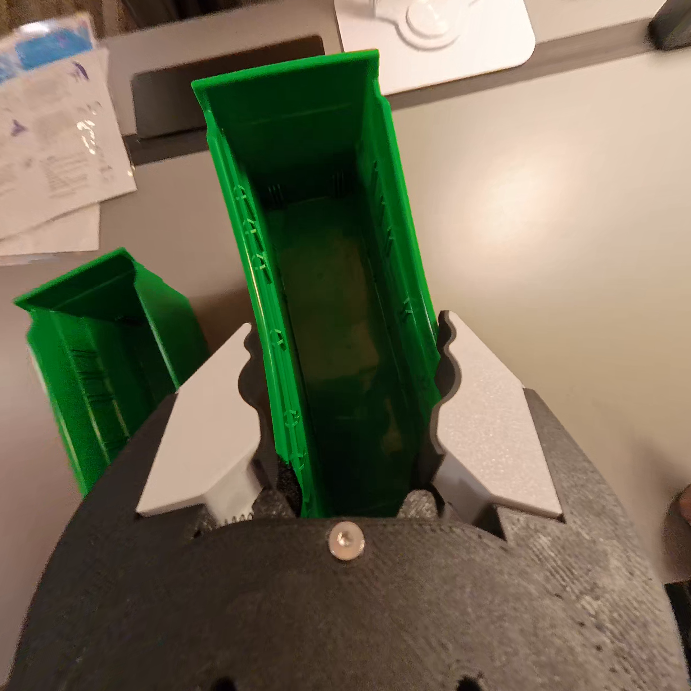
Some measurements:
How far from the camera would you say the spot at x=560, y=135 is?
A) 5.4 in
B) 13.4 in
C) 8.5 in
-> B
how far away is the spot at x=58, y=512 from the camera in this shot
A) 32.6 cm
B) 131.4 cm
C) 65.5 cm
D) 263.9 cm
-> A
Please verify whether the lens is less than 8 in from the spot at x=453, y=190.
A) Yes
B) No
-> B
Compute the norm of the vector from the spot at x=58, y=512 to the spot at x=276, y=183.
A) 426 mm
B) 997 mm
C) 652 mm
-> A
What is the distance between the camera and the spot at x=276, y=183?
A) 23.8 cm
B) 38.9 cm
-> A
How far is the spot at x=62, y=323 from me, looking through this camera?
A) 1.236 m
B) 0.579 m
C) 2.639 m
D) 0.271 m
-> D
